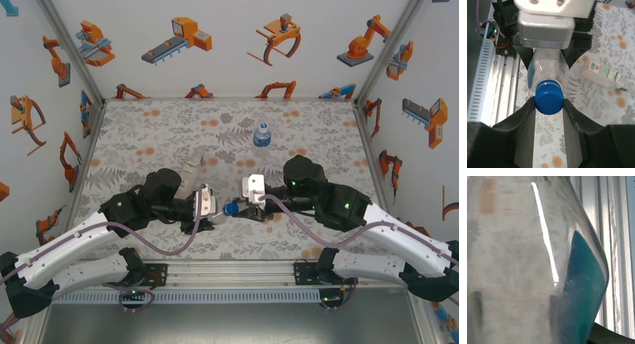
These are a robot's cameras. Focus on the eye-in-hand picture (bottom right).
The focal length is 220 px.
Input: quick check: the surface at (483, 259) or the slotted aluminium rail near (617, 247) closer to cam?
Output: The surface at (483, 259)
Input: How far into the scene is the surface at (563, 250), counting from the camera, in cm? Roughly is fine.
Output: 6 cm
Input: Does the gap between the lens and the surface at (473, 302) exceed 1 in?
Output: Yes
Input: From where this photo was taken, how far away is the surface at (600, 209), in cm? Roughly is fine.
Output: 38 cm
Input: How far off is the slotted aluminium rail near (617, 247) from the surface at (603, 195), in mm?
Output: 88 mm
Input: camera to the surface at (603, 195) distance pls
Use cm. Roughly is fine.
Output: 38 cm
